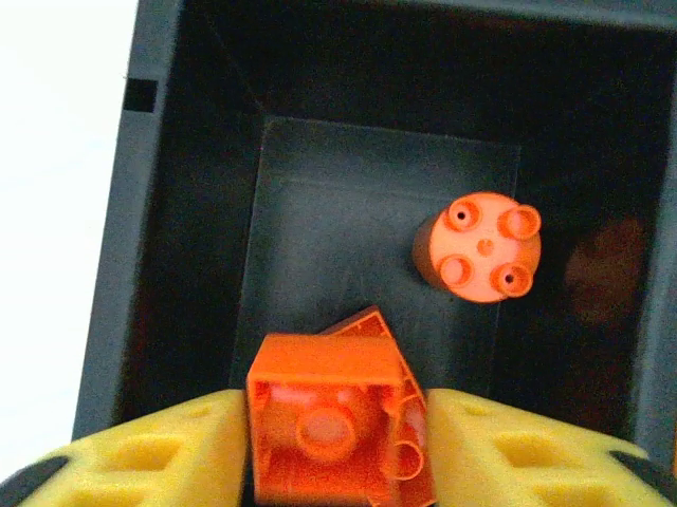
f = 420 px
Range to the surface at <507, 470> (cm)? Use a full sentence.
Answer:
The surface at <507, 470> is at a depth of 5.9cm.
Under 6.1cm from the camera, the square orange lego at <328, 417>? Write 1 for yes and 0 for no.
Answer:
0
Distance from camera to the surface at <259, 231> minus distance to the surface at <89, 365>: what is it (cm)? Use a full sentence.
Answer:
The depth gap between the surface at <89, 365> and the farther surface at <259, 231> is 7.6cm.
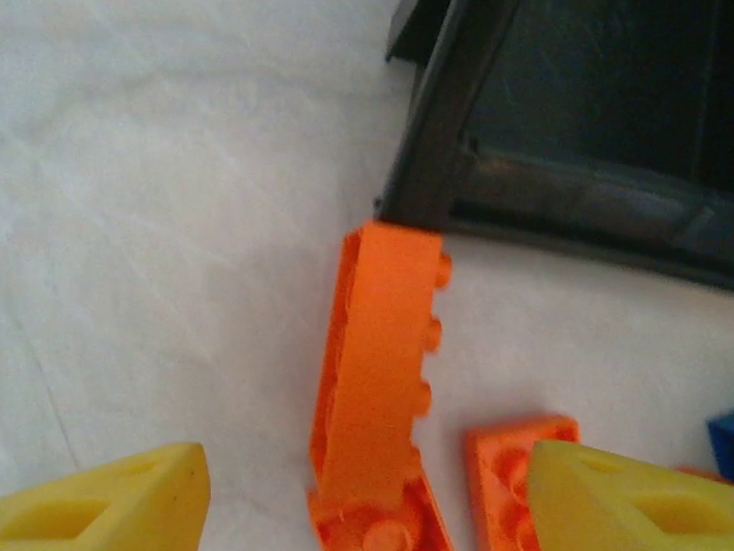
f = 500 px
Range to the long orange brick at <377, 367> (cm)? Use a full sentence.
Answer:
The long orange brick at <377, 367> is at a depth of 11.5cm.
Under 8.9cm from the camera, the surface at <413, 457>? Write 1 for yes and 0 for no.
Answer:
0
